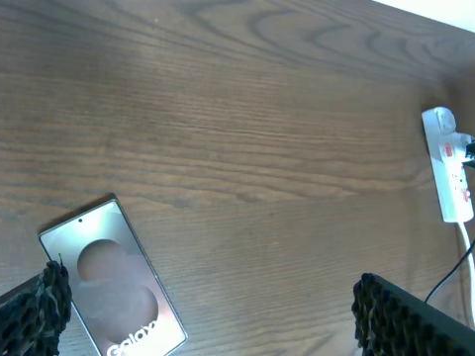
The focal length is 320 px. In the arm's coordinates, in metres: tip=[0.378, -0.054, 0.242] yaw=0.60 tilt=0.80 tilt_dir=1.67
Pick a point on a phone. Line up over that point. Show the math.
Phone: pixel (122, 306)
Going straight down, the gripper lands at: (105, 264)
Error right in the image ≈ 0.019 m
Error up in the image ≈ -0.038 m
Image right, in the arm's axes = (cos(yaw), sin(yaw)) = (cos(0.60), sin(0.60)) = (0.825, 0.565)
Image up, in the arm's axes = (-sin(yaw), cos(yaw)) = (-0.565, 0.825)
Move = error right × image right + error up × image up = 0.019 × (0.825, 0.565) + (-0.038) × (-0.565, 0.825) = (0.037, -0.021) m
Target = tip + move = (0.378, -0.054) + (0.037, -0.021) = (0.415, -0.075) m
Distance to move = √(0.037² + (-0.021)²) = 0.043 m
Lined up already (within 0.02 m)? 0.043 ≥ 0.02, so no
